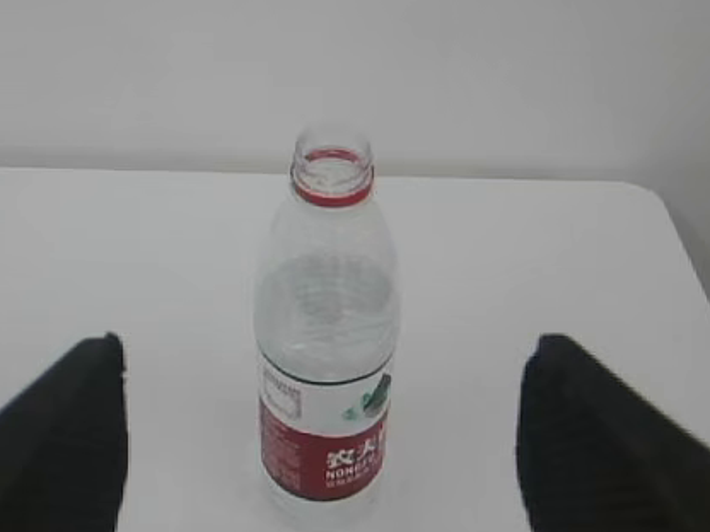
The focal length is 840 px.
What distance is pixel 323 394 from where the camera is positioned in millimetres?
356

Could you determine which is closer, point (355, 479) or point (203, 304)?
point (355, 479)

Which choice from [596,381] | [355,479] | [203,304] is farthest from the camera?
[203,304]

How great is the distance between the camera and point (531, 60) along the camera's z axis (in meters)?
0.589

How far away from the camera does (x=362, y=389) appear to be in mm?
359

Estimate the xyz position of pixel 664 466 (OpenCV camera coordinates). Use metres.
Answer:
(0.031, 0.020, 0.087)

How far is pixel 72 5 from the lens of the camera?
0.560 meters

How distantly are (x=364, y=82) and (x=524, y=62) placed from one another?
115 millimetres

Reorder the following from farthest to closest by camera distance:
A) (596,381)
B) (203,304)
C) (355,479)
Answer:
(203,304) > (355,479) > (596,381)

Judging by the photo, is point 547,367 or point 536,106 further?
point 536,106

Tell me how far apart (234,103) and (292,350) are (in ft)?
1.049

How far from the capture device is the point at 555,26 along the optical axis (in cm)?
56.9

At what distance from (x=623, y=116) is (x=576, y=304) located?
0.159 metres

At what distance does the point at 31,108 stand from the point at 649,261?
0.463 metres

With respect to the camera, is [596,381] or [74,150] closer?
[596,381]

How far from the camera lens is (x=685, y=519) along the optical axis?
3.12 inches

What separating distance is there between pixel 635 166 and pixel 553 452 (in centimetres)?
58.8

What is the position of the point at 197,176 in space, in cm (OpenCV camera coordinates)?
(-12.1, -6.9, 63.5)

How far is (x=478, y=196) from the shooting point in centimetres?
63.3

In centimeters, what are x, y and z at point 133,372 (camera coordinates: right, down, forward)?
(-13.2, 6.3, 50.3)

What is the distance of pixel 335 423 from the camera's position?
37.0cm

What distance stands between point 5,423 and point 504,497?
1.302ft

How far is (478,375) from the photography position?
51.4 cm
